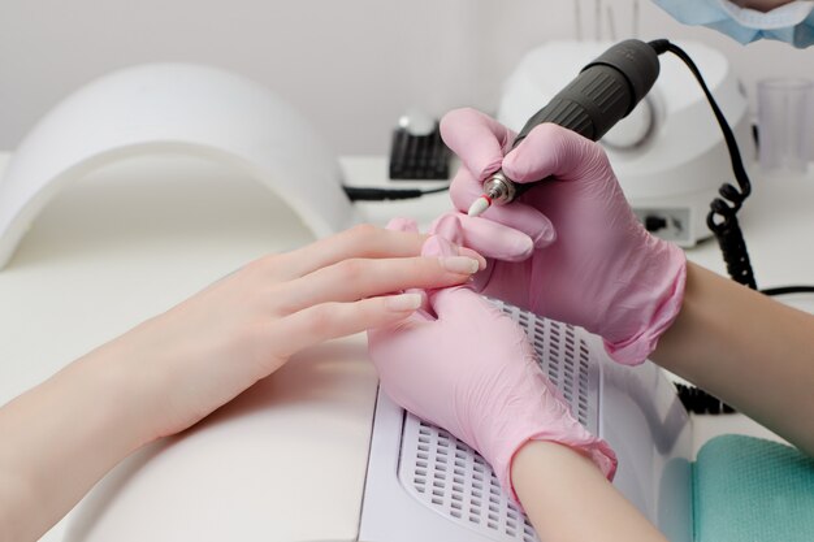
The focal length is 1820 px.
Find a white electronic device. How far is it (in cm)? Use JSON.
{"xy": [652, 133], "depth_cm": 129.1}
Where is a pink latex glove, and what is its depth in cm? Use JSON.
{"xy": [477, 378], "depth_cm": 86.8}
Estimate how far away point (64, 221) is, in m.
1.359
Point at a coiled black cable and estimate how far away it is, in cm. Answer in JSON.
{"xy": [727, 193], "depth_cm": 119.1}
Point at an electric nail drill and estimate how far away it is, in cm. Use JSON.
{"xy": [585, 107], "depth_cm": 97.0}
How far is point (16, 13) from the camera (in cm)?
164.6
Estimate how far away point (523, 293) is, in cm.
98.5
